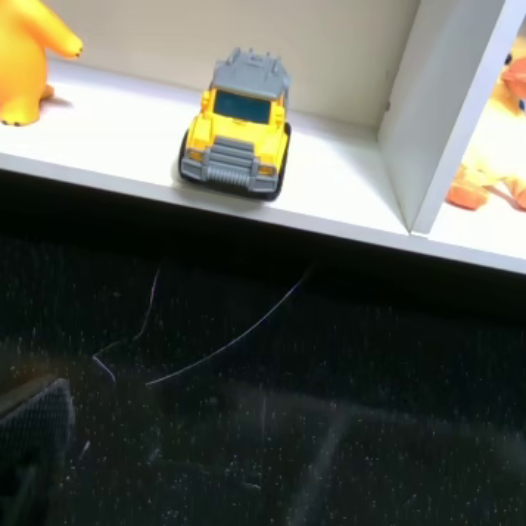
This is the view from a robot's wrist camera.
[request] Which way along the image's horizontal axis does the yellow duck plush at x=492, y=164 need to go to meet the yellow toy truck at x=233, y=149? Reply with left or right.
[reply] left
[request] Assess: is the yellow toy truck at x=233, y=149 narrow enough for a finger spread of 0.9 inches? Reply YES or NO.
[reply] NO
